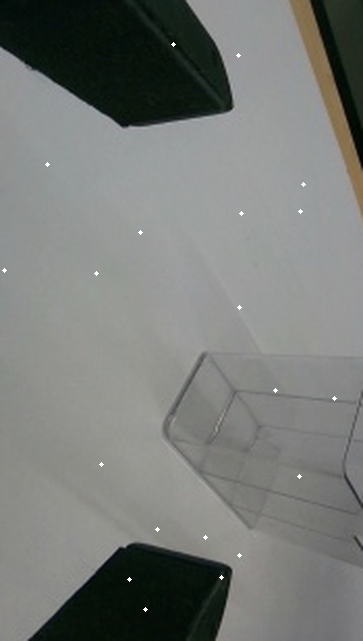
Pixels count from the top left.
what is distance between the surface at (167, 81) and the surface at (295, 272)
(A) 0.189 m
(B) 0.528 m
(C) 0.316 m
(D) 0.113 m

C

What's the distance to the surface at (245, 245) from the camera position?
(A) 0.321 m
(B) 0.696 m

A

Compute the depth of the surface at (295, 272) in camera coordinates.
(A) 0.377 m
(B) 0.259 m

A

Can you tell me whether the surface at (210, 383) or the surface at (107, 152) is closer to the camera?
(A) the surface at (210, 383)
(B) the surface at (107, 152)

B

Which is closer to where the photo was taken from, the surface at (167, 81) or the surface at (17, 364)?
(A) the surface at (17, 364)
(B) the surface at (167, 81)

B

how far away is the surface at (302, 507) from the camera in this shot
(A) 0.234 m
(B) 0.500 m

A

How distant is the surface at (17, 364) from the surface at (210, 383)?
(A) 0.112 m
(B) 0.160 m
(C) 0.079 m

A

